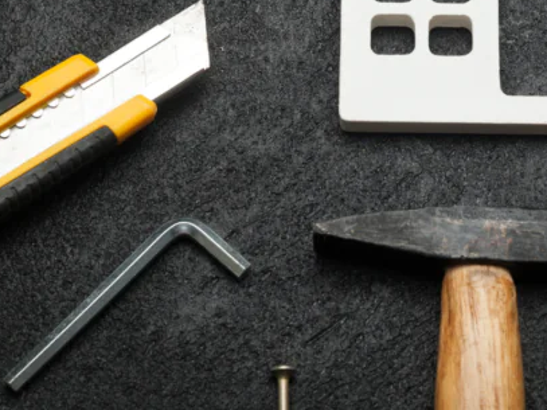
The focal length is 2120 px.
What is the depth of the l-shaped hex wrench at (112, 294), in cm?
60.9
